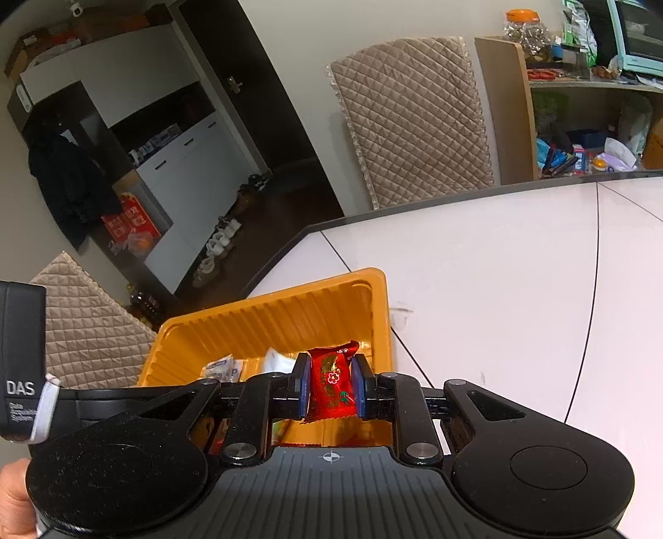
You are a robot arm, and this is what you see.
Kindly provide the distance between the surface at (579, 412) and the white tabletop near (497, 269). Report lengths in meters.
My estimate is 0.173 meters.
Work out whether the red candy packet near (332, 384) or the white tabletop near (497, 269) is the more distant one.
That's the white tabletop.
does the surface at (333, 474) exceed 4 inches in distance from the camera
Nope.
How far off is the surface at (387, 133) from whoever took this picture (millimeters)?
Its depth is about 884 millimeters.
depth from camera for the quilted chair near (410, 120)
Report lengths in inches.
Maybe 33.0 inches.
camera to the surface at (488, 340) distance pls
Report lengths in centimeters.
About 24.7 centimeters.
